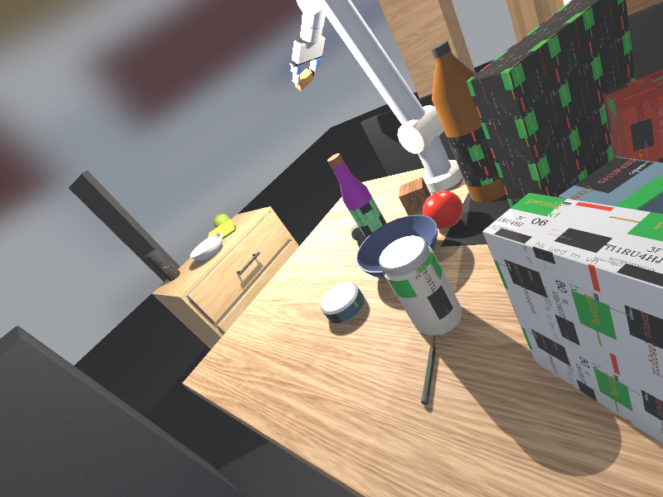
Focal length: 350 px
Euclidean the block at (413, 195)–the jar at (420, 285): 0.39m.
measured depth of the point at (427, 229): 0.70m.
camera depth of the box at (554, 98): 0.41m.
the bottle at (356, 198) distance from the box at (554, 98): 0.40m.
the bottle at (356, 198) depth from viewpoint: 0.74m.
the point at (606, 279)–the point at (225, 340) distance: 0.78m.
